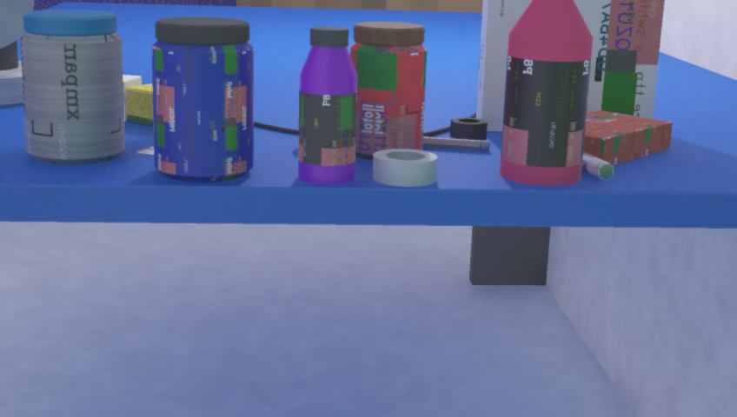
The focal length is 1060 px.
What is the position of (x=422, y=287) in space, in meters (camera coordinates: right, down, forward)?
(0.127, 0.186, 2.480)

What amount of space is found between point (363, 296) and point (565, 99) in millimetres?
1619

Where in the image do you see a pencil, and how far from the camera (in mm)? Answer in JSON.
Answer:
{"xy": [456, 144], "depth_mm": 959}

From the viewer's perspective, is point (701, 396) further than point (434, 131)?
Yes

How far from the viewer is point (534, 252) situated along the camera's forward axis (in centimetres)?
249.7

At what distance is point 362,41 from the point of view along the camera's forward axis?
0.889 metres

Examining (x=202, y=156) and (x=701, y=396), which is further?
(x=701, y=396)

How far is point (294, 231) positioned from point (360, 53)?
79.45 inches

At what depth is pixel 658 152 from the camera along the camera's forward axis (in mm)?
981

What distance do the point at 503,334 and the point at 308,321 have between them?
16.32 inches

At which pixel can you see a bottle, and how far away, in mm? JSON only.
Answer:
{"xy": [328, 109], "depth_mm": 809}

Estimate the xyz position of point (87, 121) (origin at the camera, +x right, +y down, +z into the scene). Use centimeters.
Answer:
(-22.6, -7.0, 85.1)

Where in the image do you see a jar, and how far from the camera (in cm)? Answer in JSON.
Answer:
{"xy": [202, 98], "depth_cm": 79.6}

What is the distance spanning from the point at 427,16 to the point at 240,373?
2.834ft

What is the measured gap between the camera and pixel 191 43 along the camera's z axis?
789mm

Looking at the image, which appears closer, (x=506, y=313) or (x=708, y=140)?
(x=708, y=140)

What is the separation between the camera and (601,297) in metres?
2.076

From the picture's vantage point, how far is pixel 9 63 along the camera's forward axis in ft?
3.655

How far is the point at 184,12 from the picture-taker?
2182 millimetres

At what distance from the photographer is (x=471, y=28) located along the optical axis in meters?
2.052
